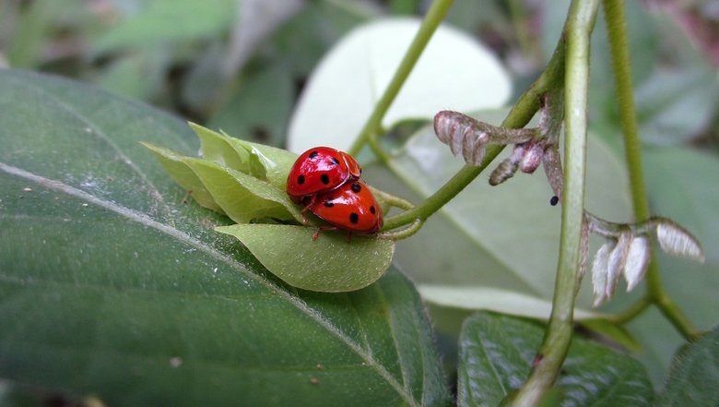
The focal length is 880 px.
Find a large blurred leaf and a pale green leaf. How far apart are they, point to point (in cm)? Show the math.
Large blurred leaf: pixel (493, 219), depth: about 9.4 cm
Pale green leaf: pixel (374, 70), depth: about 10.6 cm
Difference in the image plane: about 2.2 cm
Depth difference = 10.6 - 9.4 = 1.2 cm
Distance = sqrt(difference in the image plane^2 + depth difference^2) = sqrt(2.2^2 + 1.2^2) = 2.5 cm
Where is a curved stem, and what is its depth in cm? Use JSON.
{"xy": [510, 121], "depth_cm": 6.2}
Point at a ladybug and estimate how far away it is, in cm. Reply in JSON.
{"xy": [320, 173], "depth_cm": 6.5}
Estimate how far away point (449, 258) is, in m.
0.096
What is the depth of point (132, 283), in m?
0.058
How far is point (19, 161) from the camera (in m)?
0.064
